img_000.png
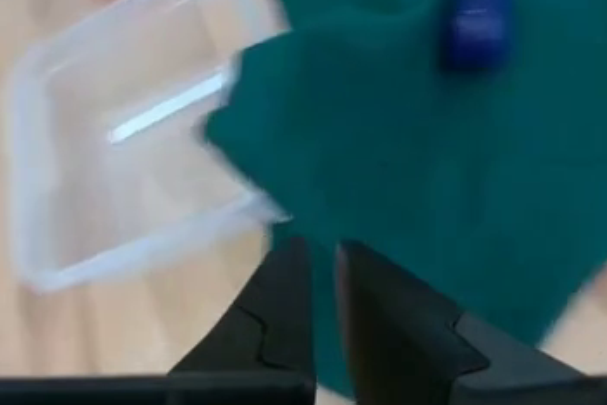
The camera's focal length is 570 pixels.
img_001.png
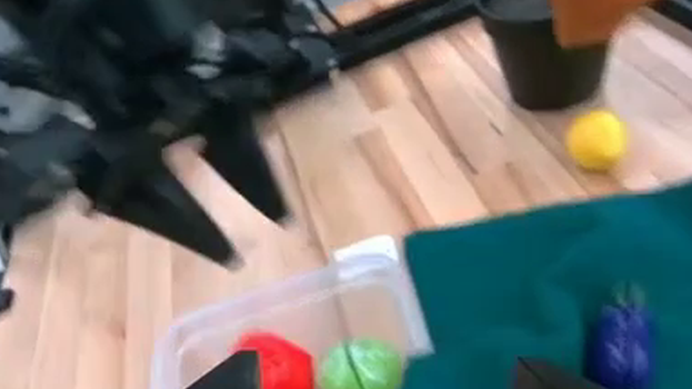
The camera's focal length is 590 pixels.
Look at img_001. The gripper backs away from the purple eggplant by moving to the left.
